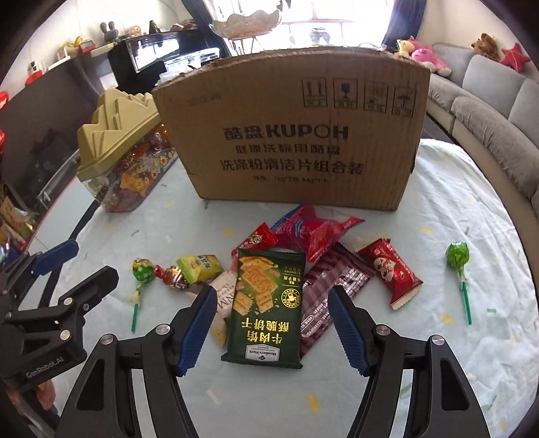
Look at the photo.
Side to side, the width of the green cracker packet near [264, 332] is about 4.5cm.
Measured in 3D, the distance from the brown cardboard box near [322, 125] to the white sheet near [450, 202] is 19.2cm.
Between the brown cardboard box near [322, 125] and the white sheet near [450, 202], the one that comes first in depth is the brown cardboard box.
